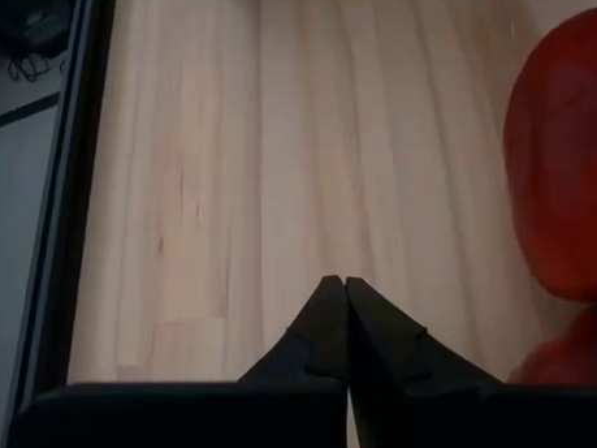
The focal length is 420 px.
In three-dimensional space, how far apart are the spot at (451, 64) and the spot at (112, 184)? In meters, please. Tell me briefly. Approximately 0.215m.
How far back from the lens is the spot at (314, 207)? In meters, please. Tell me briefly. 0.206m, roughly.
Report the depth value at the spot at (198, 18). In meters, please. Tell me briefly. 0.286m.
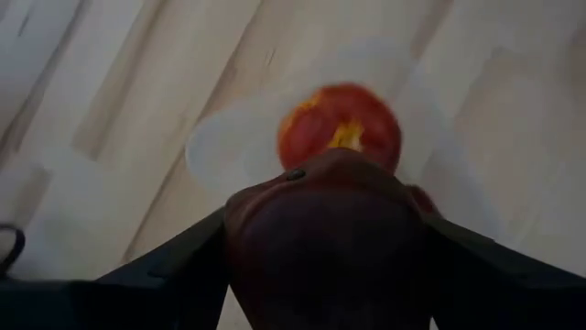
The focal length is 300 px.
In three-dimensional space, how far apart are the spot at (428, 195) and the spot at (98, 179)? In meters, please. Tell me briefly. Approximately 0.294m.
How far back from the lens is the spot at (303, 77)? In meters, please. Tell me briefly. 0.258m, roughly.
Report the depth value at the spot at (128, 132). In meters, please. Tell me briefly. 0.265m.
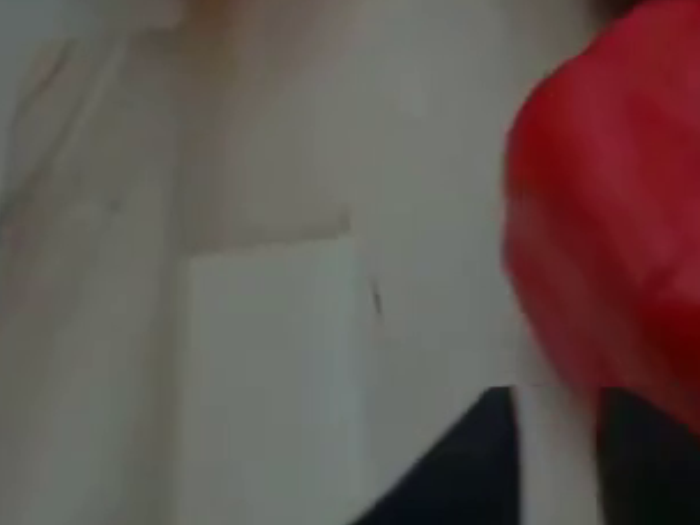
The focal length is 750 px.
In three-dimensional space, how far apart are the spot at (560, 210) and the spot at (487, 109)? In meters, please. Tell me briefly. Approximately 0.094m.
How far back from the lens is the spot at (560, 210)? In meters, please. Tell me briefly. 0.113m, roughly.
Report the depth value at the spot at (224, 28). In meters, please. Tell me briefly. 0.232m.
